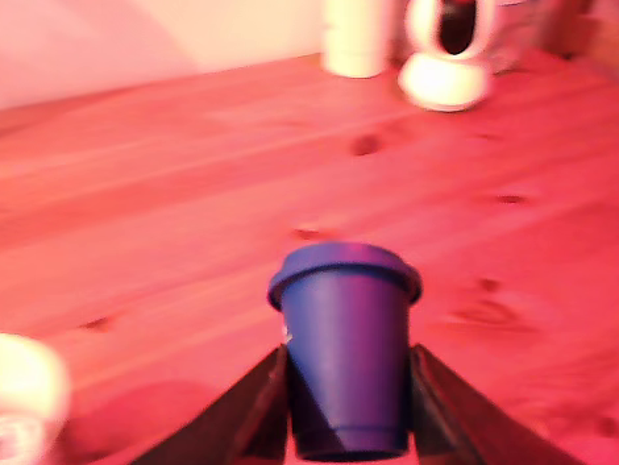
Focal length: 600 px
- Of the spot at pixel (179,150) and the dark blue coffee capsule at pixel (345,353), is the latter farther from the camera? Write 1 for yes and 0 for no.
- 0
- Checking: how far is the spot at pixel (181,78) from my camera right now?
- Around 63.6 cm
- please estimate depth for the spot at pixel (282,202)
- Around 45.2 cm
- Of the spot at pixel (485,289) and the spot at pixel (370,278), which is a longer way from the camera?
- The spot at pixel (485,289)
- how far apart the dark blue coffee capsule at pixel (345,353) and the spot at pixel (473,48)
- Around 47.5 cm
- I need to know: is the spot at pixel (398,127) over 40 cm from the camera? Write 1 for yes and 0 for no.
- 1
